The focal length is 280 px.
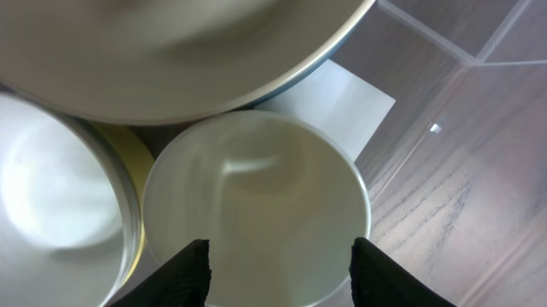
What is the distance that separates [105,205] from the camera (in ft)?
0.584

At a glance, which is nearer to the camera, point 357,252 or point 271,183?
point 357,252

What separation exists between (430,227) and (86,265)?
0.728 feet

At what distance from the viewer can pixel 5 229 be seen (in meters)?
0.168

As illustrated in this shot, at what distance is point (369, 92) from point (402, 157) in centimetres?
4.7

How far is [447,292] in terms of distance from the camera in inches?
7.50

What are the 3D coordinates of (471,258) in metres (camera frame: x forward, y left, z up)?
(0.185, -0.132, -0.070)

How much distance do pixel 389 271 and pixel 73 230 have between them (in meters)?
0.197

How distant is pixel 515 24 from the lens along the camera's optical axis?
6.29 inches

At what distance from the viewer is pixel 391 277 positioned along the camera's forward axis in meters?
0.065

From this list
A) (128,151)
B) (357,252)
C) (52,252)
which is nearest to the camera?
(357,252)

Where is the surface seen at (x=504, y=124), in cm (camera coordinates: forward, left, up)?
(16.9, -14.1, 1.8)

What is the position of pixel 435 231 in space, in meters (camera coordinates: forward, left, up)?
(0.184, -0.107, -0.052)

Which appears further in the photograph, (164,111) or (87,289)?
(87,289)

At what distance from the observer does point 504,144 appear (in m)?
0.171

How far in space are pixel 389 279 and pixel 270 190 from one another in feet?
0.344

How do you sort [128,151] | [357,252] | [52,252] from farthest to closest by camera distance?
[52,252]
[128,151]
[357,252]

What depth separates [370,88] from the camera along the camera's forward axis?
0.172 metres

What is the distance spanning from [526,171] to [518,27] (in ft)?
0.284

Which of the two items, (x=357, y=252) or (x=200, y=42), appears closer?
(x=357, y=252)

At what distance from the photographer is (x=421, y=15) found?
0.536 feet

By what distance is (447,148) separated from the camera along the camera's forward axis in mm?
175

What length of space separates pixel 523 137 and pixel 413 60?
0.082 metres
